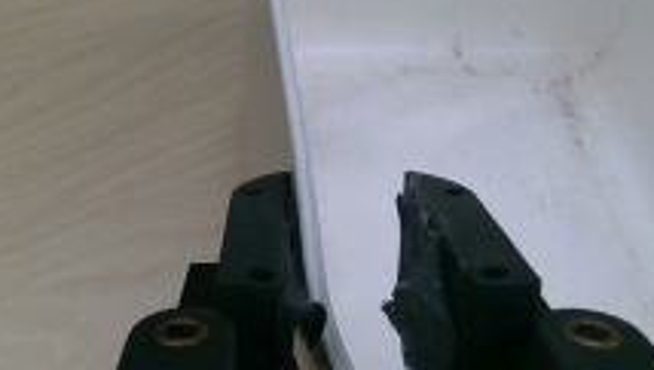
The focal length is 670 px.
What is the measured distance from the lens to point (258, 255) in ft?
0.275

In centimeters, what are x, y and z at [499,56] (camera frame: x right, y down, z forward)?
(8.3, -6.2, 32.6)

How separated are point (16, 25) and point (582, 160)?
0.274 m

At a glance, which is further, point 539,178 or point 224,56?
point 224,56

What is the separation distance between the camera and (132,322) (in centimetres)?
23.1

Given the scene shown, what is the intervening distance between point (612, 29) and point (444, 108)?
3.47 inches

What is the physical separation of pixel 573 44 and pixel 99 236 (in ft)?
0.771

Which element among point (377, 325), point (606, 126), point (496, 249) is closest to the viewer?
point (496, 249)

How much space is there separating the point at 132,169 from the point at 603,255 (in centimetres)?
19.2

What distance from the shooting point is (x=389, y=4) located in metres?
0.314

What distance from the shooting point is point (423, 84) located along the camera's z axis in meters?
0.312

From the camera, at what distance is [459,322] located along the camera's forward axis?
80 millimetres

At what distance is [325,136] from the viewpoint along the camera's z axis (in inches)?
11.24

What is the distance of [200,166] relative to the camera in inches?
10.99

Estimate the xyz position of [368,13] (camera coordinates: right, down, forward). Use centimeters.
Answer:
(1.9, -8.0, 31.5)

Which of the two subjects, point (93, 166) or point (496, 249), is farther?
point (93, 166)

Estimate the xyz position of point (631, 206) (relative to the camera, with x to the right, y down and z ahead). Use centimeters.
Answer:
(12.5, 0.9, 27.9)

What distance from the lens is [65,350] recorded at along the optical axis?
22.2 centimetres

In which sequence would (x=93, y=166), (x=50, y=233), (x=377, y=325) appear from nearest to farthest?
(x=377, y=325) < (x=50, y=233) < (x=93, y=166)

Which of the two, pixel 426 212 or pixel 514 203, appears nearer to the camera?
pixel 426 212

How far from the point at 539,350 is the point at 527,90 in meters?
0.262

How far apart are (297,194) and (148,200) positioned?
17.4 centimetres

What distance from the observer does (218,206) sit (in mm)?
267
